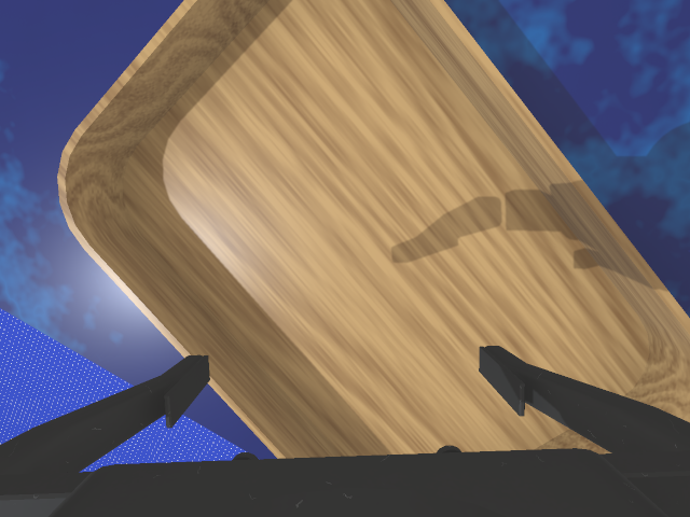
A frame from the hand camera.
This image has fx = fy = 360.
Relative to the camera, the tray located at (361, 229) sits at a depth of 0.215 m.
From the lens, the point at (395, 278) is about 0.219 m away.
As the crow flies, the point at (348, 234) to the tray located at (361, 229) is 0.008 m.
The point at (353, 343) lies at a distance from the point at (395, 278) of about 0.050 m.
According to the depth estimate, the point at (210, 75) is 0.208 m from the camera.
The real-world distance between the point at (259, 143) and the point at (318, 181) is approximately 0.041 m.
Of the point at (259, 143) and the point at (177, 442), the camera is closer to the point at (259, 143).
